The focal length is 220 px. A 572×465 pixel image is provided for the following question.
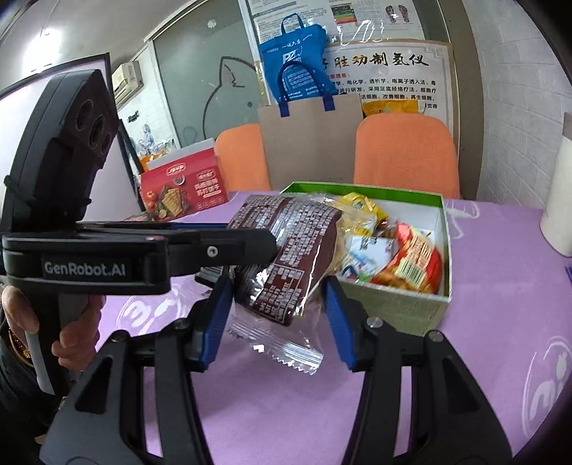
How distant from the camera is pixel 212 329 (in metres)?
0.077

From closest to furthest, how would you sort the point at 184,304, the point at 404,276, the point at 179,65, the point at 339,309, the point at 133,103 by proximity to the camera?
the point at 339,309 → the point at 404,276 → the point at 184,304 → the point at 179,65 → the point at 133,103

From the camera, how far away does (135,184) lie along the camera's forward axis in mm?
745

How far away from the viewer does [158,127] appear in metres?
1.526

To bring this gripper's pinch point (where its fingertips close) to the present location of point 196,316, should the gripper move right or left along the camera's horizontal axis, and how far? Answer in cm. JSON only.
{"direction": "left", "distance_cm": 3.5}

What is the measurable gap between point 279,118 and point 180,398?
2.916 feet

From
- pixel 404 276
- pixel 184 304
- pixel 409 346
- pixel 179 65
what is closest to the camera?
pixel 409 346

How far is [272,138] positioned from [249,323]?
0.839 m

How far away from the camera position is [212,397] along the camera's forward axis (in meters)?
0.172

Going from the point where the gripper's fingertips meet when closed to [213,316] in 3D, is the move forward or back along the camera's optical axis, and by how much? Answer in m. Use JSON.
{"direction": "back", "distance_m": 0.046}

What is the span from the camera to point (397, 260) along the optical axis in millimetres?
190

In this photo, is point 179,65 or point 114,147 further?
point 179,65

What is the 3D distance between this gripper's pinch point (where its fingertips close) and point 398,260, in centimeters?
13.2

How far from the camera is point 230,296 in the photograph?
112 millimetres

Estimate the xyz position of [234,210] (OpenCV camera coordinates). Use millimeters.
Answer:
(-101, -35, 530)

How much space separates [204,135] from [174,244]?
1512 millimetres

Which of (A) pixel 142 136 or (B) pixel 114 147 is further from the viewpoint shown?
(A) pixel 142 136

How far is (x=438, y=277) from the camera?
0.174 m

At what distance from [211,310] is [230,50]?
4.447ft

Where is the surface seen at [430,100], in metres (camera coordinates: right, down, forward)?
(0.672, -0.540, 0.663)

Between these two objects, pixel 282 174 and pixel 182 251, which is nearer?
pixel 182 251

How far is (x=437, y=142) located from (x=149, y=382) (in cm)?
85.9

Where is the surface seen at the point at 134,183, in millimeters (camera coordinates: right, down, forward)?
(-580, -171, 755)

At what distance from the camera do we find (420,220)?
311 mm

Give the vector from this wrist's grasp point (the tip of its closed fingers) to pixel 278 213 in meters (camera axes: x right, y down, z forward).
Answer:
(0.001, -0.044, 0.006)

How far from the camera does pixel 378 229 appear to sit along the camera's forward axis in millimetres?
320

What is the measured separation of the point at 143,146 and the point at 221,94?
3.714 feet
